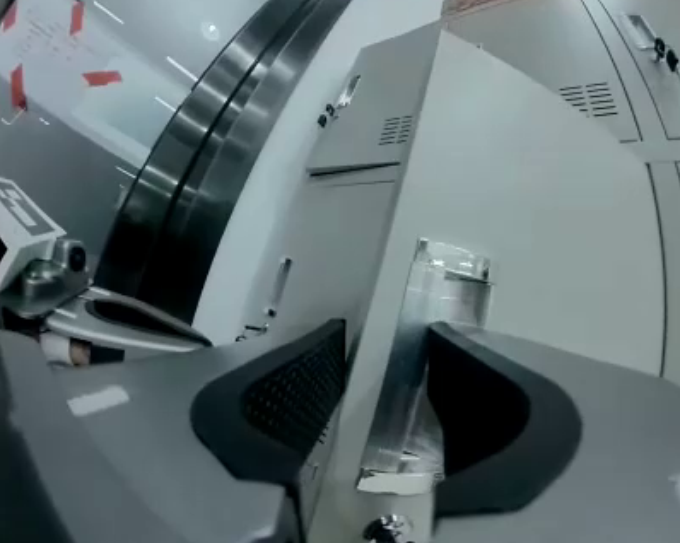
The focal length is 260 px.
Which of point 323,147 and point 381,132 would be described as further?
point 323,147

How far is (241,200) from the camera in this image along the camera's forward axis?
0.49m

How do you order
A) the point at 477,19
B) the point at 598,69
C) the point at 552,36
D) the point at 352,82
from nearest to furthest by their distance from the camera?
the point at 598,69, the point at 552,36, the point at 477,19, the point at 352,82

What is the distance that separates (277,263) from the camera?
0.51 m

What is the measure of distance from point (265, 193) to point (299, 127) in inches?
7.13

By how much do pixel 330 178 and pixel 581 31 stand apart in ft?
1.69

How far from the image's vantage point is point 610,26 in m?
0.13

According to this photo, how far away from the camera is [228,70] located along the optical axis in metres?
0.56

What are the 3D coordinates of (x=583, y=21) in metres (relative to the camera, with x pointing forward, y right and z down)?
(0.160, 0.372, -0.370)

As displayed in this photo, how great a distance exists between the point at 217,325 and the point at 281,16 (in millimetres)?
915

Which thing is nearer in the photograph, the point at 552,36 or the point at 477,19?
the point at 552,36

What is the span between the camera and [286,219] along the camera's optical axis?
535mm

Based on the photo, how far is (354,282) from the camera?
1.220 feet

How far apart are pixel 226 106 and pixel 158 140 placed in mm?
188

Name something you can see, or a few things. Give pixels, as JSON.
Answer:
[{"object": "clear handle", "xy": [422, 349]}, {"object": "door", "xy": [532, 214]}]

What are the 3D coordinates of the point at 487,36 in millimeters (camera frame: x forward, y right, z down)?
(292, 261, -423)

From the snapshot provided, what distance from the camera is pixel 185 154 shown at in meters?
0.54

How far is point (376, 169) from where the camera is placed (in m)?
0.40
